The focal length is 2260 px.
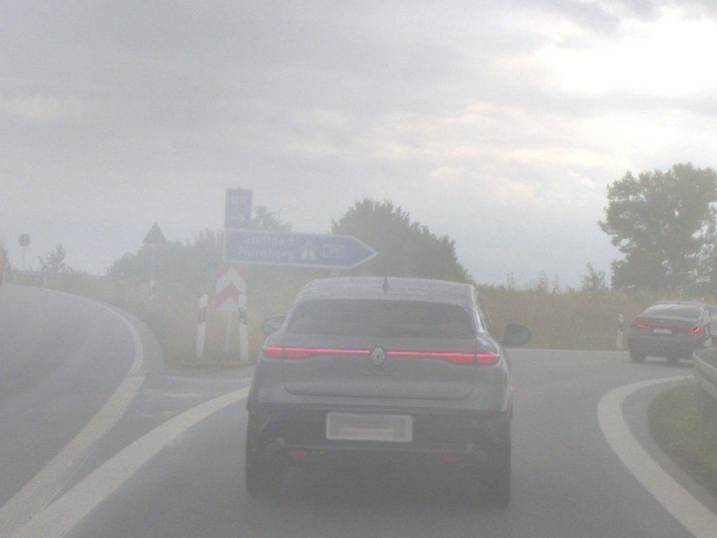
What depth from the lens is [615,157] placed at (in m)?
36.5

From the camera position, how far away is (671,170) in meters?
36.3

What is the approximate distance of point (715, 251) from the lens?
3626 centimetres

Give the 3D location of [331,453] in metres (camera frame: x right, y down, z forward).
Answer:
(-0.16, 1.12, 13.79)

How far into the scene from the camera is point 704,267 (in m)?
36.3

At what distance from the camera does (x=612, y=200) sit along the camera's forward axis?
3644cm

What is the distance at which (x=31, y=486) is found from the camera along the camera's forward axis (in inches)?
600

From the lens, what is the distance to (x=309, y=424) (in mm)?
13839

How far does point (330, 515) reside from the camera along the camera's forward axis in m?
13.7

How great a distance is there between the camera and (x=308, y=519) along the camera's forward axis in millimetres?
13795
